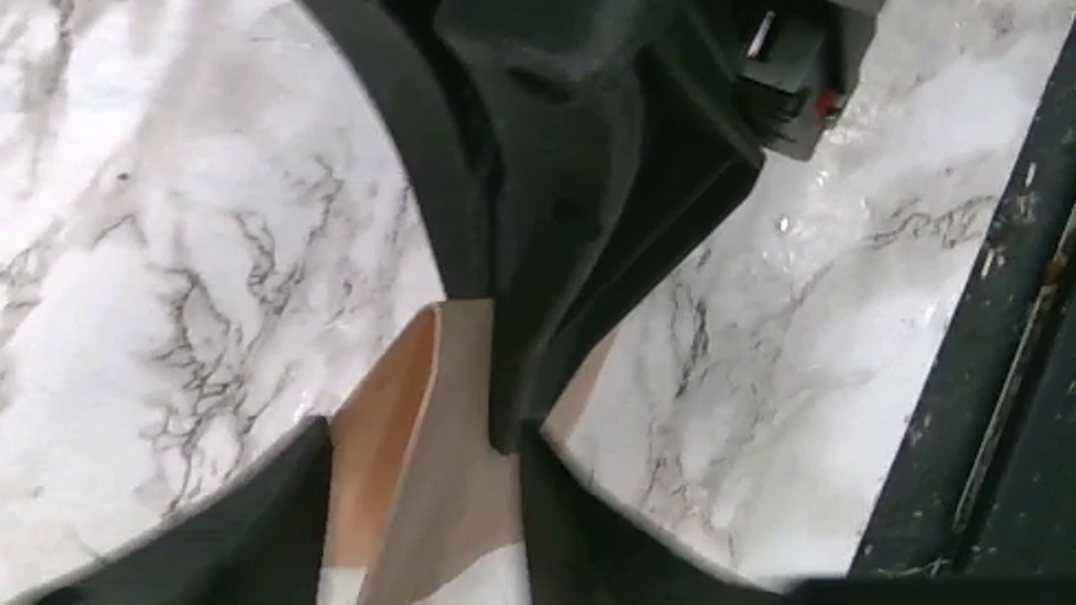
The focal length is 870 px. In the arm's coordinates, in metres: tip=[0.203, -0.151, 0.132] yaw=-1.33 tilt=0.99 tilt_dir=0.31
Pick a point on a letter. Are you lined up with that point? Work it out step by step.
Letter: pixel (412, 397)
Going straight down, the gripper lands at: (426, 438)
Error right in the image ≈ -0.002 m
Error up in the image ≈ 0.008 m
Image right, in the arm's axes = (cos(yaw), sin(yaw)) = (cos(-1.33), sin(-1.33)) = (0.238, -0.971)
Image up, in the arm's axes = (-sin(yaw), cos(yaw)) = (0.971, 0.238)
Move = error right × image right + error up × image up = -0.002 × (0.238, -0.971) + 0.008 × (0.971, 0.238) = (0.007, 0.004) m
Goal = tip + move = (0.203, -0.151) + (0.007, 0.004) = (0.210, -0.147) m
Length of the move = √(0.007² + 0.004²) = 0.008 m
Lined up (within 0.02 m)? 0.008 < 0.02, so yes
